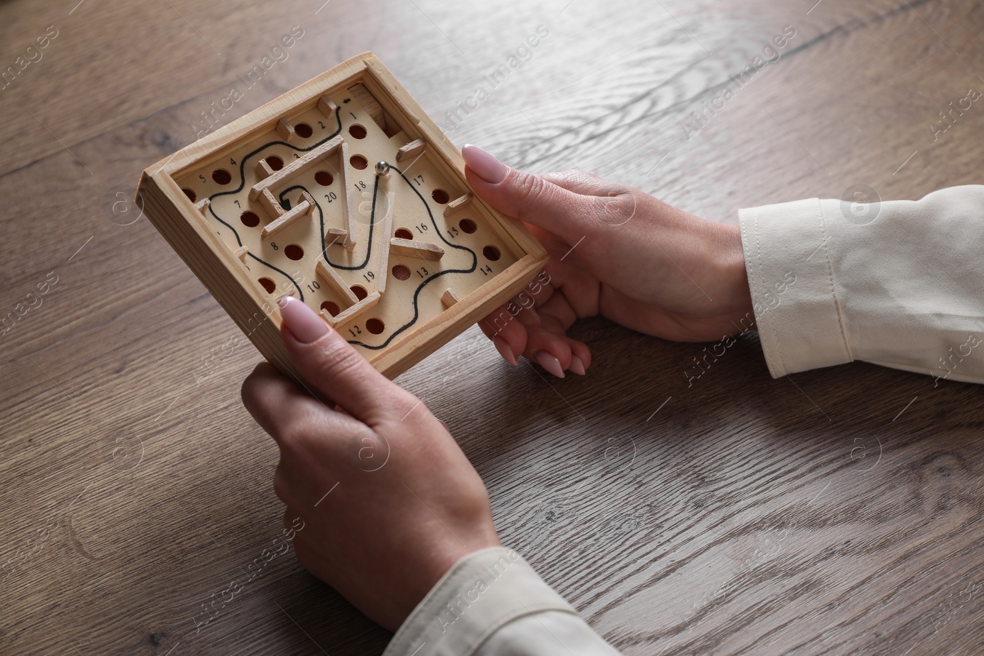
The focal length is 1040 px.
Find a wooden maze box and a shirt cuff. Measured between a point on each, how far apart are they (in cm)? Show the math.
Wooden maze box: pixel (341, 218), depth ≈ 40.9 cm
Shirt cuff: pixel (793, 285), depth ≈ 44.8 cm
Offset in the image plane ≈ 19.1 cm
Depth offset = 44.8 - 40.9 = 3.9 cm
Total distance = √(offset in the image plane² + depth offset²) = √(19.1² + 3.9²) = 19.5 cm
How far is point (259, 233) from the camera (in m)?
0.40
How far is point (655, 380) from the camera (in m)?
0.46
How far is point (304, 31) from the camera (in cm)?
55.5
